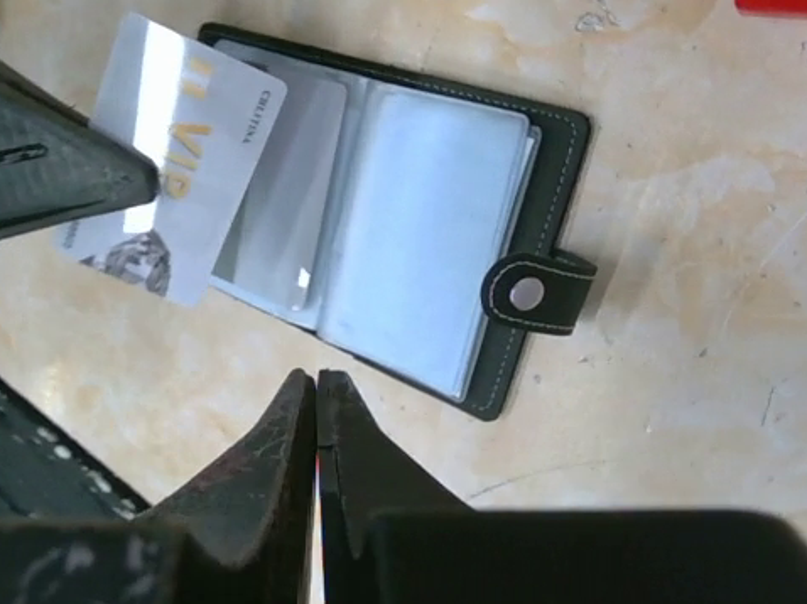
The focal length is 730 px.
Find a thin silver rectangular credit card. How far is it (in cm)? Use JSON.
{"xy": [198, 125], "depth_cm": 23.2}
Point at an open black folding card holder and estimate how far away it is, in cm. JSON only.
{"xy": [557, 156], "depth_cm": 21.9}
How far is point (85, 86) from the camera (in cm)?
34.2
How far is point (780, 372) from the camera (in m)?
0.198
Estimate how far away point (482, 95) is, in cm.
22.8
